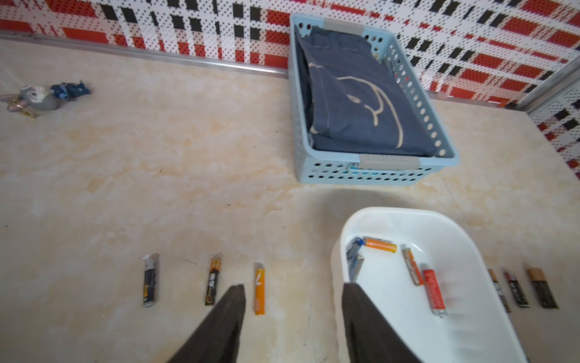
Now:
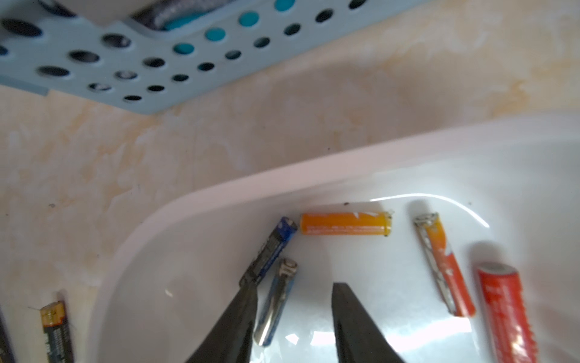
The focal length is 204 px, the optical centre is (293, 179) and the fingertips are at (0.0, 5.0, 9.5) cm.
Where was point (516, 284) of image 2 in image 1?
[434, 274]
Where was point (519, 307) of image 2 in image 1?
[435, 280]
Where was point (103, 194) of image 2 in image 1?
[265, 207]
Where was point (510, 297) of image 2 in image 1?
[433, 277]
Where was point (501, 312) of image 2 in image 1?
[431, 283]
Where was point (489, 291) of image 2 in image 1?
[426, 275]
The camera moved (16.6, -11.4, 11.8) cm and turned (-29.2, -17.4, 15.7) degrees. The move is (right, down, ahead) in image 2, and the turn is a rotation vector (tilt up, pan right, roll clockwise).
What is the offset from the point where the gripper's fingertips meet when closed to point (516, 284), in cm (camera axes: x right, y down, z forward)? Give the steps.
Same point in image 1: (434, 274)
Lens distortion: small
Without the rotation = (434, 274) rotated by (29.2, 17.4, -15.7) degrees = (552, 115)
Disparity in y = 115 - 284 = -169 px
Pixels from centre = 115 - 179 = -64 px
Depth = (focal length * move down - pixels from centre * move ahead) / disparity = (204 * (-11.4) - (-64) * 11.8) / (-169) = (-2325.6 - (-755.2)) / (-169) = -1570.4 / (-169) = 9.3 cm
Right of the camera ~ 10.2 cm
Down from the camera ~ 4.5 cm
From the fingertips = (right, down, depth) - fingertips = (10.2, 4.5, 9.3) - (0.0, 5.0, 9.5) = (10.2, -0.5, -0.2) cm
Between the fingers? no
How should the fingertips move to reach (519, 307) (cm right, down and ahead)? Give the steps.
Same point in image 1: (435, 280)
Lens distortion: small
Without the rotation = (435, 280) rotated by (29.2, 17.4, -15.7) degrees = (552, 122)
Disparity in y = 122 - 307 = -185 px
Pixels from centre = 122 - 179 = -57 px
Depth = (focal length * move down - pixels from centre * move ahead) / disparity = (204 * (-11.4) - (-57) * 11.8) / (-185) = (-2325.6 - (-672.6)) / (-185) = -1653 / (-185) = 8.9 cm
Right of the camera ~ 9.9 cm
Down from the camera ~ 5.3 cm
From the fingertips = (right, down, depth) - fingertips = (9.9, 5.3, 8.9) - (0.0, 5.0, 9.5) = (9.9, 0.3, -0.6) cm
Between the fingers? no
